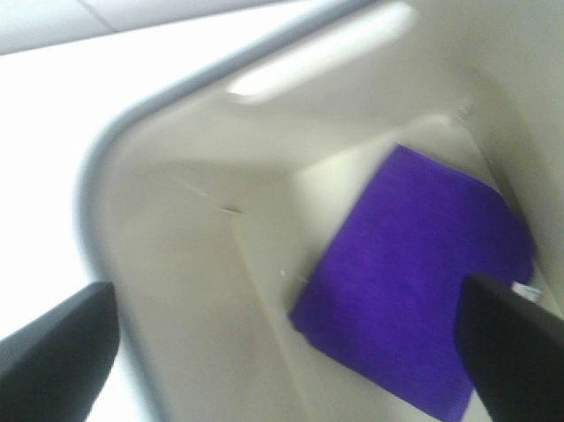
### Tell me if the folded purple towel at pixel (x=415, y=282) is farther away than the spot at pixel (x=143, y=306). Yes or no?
yes

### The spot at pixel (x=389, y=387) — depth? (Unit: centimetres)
Roughly 33.9 cm.

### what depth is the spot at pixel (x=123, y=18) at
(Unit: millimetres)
Somewhere near 384 mm.

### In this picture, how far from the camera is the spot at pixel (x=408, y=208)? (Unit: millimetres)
About 336 mm.

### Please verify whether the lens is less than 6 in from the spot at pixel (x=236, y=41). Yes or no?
no

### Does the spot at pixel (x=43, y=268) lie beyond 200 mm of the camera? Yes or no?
yes

